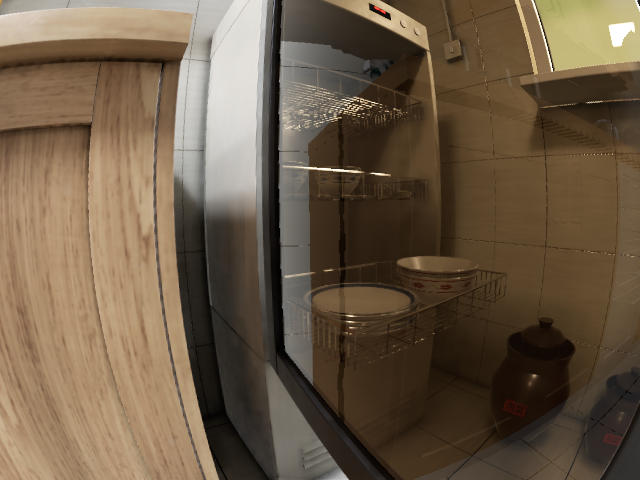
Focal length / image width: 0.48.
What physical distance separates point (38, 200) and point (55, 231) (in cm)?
3.7

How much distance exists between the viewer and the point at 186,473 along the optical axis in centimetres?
29.9

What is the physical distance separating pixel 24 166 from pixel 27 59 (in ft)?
0.376

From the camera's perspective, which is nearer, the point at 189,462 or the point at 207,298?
the point at 189,462

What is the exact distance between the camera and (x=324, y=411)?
12.12 inches

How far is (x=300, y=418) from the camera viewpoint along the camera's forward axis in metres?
0.591

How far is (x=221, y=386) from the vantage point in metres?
0.915

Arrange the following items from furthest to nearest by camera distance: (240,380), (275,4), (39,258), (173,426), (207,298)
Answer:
(207,298) → (240,380) → (275,4) → (173,426) → (39,258)

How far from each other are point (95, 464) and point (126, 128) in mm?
407

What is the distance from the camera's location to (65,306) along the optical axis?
0.759 ft

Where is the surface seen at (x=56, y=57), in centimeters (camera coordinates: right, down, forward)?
(-27.0, -18.7, 18.8)

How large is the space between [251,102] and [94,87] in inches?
12.46

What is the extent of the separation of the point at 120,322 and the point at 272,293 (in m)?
0.238

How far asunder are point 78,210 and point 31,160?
0.078 meters

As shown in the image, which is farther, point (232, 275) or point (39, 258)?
point (232, 275)

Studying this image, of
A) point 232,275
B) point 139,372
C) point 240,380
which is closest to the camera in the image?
point 139,372

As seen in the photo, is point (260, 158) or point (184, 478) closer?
point (184, 478)

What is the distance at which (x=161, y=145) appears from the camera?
27.3 centimetres

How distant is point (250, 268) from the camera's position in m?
0.548

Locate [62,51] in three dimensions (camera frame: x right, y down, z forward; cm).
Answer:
(-25.5, -18.7, 18.2)

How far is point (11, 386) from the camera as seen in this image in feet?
0.605

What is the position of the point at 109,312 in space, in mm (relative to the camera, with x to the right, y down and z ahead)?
(-215, 74, 254)

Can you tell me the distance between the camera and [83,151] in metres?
0.233
